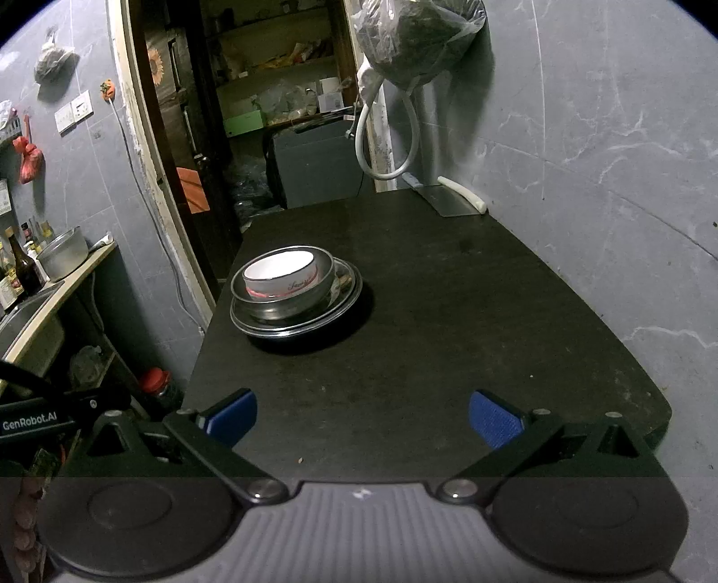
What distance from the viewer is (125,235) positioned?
0.925 metres

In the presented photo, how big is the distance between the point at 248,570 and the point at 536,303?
16.01 inches

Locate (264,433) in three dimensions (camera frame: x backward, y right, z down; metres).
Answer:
(-0.280, -0.092, 0.112)

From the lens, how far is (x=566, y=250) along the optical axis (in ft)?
1.247

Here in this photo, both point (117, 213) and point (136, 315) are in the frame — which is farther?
point (136, 315)

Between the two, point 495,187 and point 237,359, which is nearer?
point 237,359

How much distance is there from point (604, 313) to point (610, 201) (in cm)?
13.2

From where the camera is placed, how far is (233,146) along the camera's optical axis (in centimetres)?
186.3

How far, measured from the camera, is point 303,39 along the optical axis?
1.543 meters

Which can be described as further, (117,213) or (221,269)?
(221,269)

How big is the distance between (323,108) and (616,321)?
2056mm

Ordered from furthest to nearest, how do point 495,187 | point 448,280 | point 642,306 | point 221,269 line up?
point 221,269
point 495,187
point 448,280
point 642,306

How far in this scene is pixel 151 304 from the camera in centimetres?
109.9

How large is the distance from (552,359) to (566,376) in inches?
1.03

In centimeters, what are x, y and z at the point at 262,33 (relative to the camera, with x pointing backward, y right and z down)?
(-147.6, -64.4, -173.4)

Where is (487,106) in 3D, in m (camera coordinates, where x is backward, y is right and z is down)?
(-0.469, 0.210, -0.351)

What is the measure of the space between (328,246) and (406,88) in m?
0.380

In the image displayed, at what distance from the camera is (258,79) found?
1.671 m

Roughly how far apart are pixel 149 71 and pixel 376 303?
114.1 cm

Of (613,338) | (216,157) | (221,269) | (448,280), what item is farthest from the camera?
(221,269)

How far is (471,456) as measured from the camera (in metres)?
0.236

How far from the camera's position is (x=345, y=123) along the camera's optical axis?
114.2 cm

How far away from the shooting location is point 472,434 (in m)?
0.251
